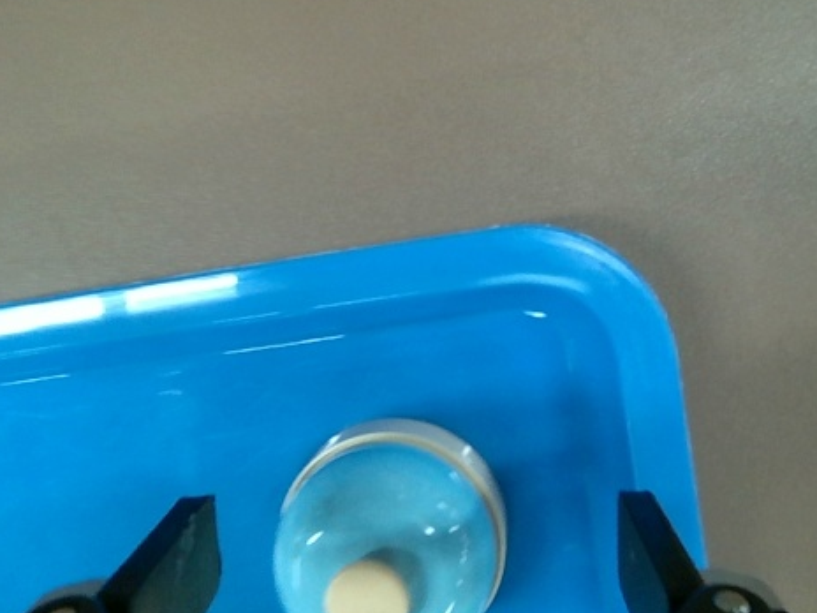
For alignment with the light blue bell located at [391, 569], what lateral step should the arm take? Left 0.6cm.
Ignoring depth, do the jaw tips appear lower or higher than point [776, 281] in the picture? Lower.
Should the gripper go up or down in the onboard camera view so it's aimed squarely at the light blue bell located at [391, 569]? Down.
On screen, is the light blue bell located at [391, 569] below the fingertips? Yes.
